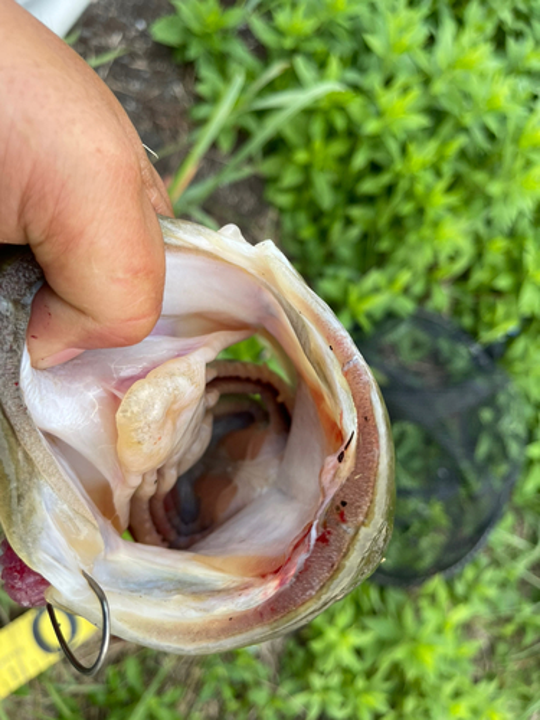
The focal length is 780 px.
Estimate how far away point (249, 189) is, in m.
0.928
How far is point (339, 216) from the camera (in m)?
0.889
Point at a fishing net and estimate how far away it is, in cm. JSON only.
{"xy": [444, 444], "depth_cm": 99.5}
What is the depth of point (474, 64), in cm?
78.5
